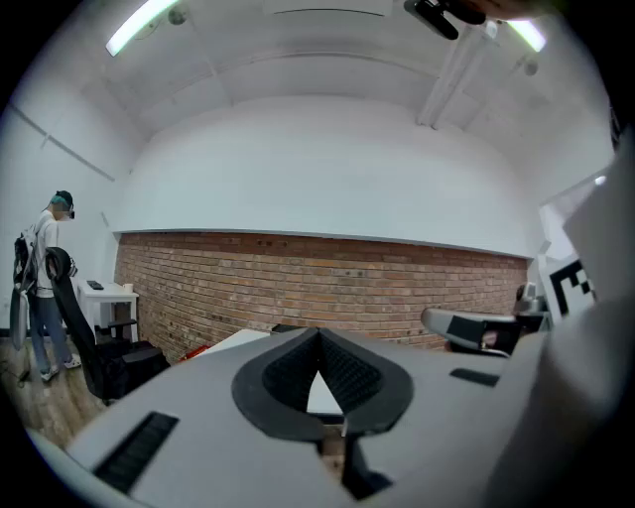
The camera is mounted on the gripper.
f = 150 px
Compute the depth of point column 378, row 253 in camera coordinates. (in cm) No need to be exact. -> about 104 cm
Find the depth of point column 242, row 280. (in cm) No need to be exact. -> about 102 cm
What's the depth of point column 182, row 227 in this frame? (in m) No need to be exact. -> about 0.97 m
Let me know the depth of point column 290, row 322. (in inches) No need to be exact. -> about 38 in
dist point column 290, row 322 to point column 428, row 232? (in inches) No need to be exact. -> about 45 in
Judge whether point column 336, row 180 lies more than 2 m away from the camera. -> no
